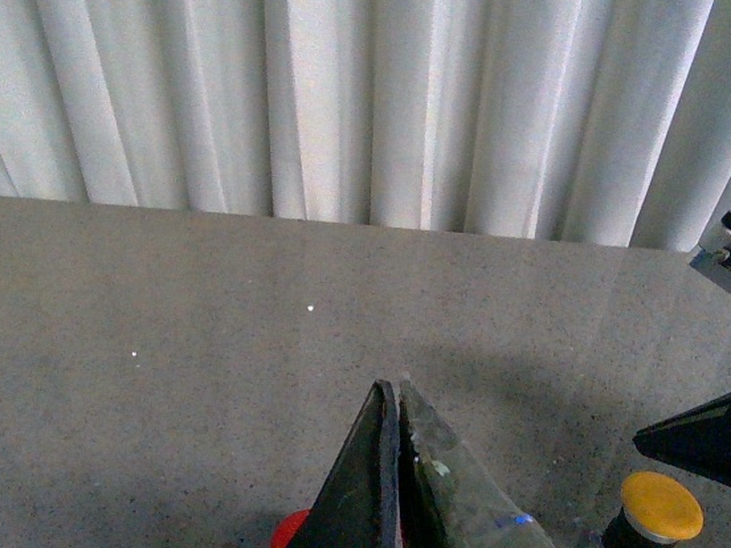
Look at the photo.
### Need depth of the point at (729, 326) from the camera. [cm]
~54.7cm

### Need depth of the yellow button located at (658, 506) from the camera. [cm]
~27.4cm

### Need depth of the point at (294, 526) from the camera. [cm]
~25.2cm

### Need depth of the point at (412, 311) from the camera. [cm]
~55.3cm

### Need depth of the point at (342, 522) from the camera. [cm]
~6.3cm

